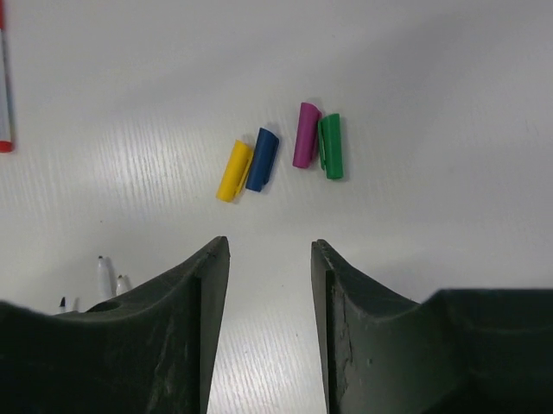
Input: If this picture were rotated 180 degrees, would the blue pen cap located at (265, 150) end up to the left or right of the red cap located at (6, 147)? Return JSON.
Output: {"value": "left"}
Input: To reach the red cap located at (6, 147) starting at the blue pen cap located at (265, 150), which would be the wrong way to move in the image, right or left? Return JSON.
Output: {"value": "right"}
